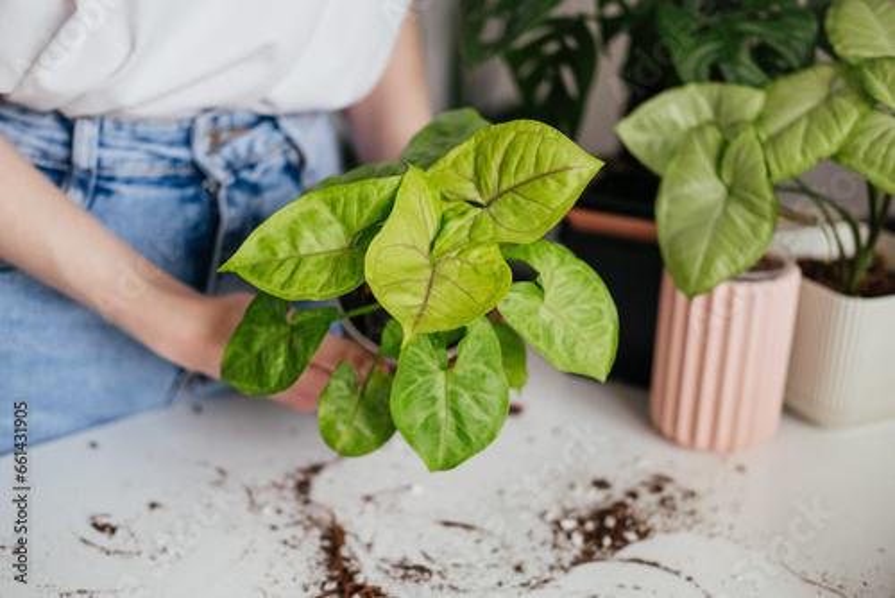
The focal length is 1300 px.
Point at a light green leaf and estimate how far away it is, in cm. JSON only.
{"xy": [315, 242], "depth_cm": 86.5}
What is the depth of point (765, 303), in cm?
105.3
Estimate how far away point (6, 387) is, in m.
1.061
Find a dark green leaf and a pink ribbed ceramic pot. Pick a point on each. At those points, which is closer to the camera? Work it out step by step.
Dark green leaf: at (451, 396), depth ≈ 87.3 cm
Pink ribbed ceramic pot: at (724, 360), depth ≈ 107.6 cm
Compare the depths: 87.3 < 107.6
Answer: dark green leaf
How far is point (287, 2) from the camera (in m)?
1.053
